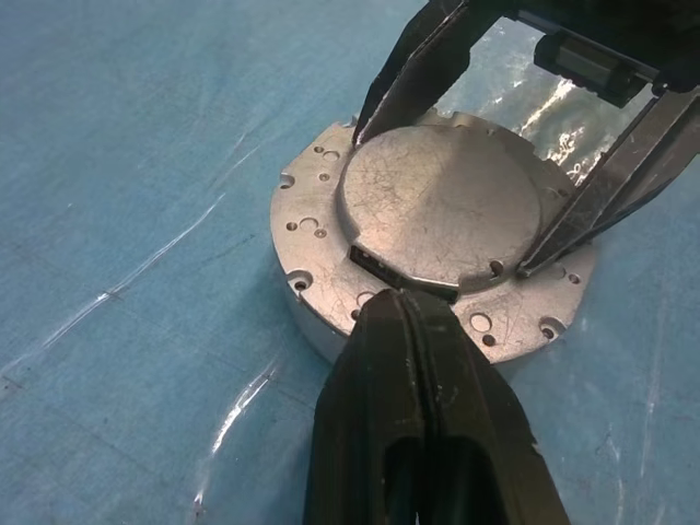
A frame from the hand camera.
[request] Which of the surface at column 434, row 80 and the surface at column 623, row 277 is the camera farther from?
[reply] The surface at column 623, row 277 sits farther back.
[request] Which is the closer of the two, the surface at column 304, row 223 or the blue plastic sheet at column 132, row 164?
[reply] Looks like the surface at column 304, row 223.
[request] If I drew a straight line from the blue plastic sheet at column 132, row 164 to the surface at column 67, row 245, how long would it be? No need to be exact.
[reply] I'd say 4cm.
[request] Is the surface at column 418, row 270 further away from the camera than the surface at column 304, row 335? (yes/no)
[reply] no
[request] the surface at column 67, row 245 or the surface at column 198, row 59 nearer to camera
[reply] The surface at column 67, row 245 is nearer the lens.
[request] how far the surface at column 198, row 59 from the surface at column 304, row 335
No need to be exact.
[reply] roughly 16cm
